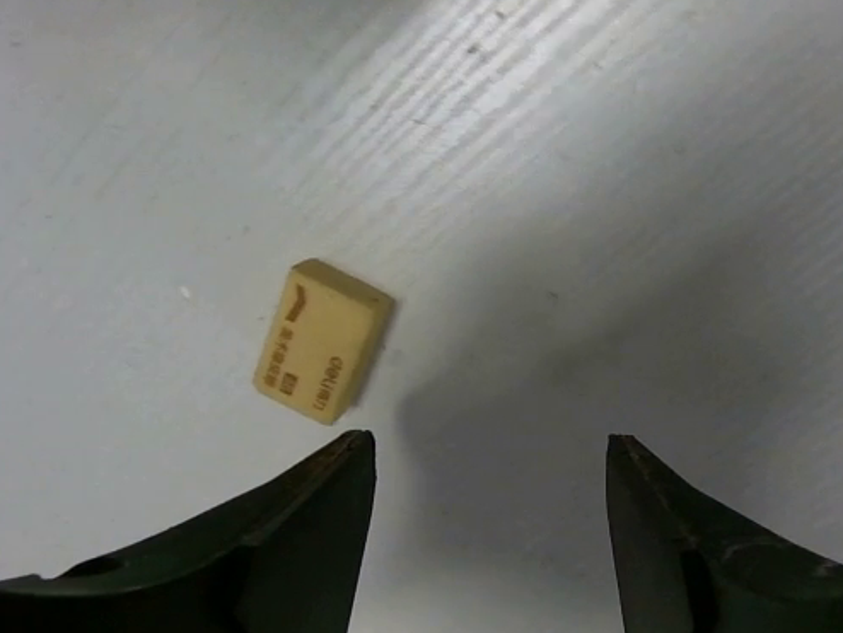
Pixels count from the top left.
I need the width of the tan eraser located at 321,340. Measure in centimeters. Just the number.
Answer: 2.3
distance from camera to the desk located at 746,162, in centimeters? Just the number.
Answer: 13.6
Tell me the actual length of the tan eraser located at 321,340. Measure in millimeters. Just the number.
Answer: 34
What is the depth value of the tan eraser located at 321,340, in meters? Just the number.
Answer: 0.150
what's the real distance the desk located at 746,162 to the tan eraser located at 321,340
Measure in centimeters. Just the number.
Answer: 9.8
